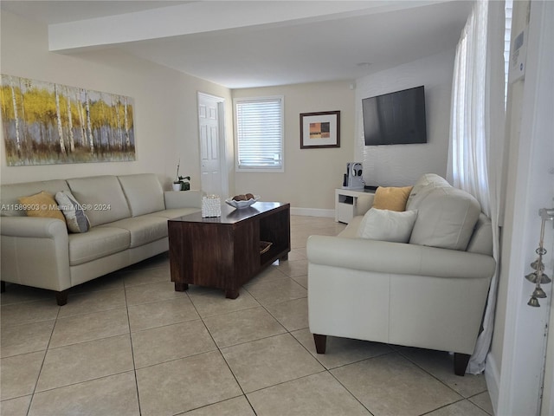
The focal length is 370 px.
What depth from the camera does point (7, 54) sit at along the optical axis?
10.3ft

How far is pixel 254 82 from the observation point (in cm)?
625

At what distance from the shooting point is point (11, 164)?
3232 millimetres

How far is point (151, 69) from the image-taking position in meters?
4.82

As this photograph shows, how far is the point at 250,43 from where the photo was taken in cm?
404

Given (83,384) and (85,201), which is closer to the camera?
(83,384)

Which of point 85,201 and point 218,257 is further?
point 85,201

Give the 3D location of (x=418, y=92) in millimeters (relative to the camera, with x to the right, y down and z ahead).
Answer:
(1780, -1454, 4668)

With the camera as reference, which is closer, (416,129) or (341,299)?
(341,299)

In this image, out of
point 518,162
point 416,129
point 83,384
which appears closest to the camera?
point 518,162

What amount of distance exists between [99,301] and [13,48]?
2288 millimetres

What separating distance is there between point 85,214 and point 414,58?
424 centimetres

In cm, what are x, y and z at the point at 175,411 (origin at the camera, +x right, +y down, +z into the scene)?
(-45, 90, 165)

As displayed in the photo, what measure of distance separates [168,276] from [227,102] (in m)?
4.12

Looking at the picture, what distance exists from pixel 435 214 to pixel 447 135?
3037 millimetres

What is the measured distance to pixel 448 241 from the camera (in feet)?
6.03

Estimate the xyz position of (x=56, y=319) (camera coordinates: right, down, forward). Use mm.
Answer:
(-1542, 779, 2598)

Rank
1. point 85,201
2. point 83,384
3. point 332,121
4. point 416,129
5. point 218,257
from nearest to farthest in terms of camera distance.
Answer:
point 83,384 → point 218,257 → point 85,201 → point 416,129 → point 332,121

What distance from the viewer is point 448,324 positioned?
1.83 metres

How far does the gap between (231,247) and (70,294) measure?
1437 millimetres

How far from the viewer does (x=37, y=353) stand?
2150 mm

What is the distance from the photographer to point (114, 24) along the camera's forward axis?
10.9ft

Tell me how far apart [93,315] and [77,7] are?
2511 millimetres
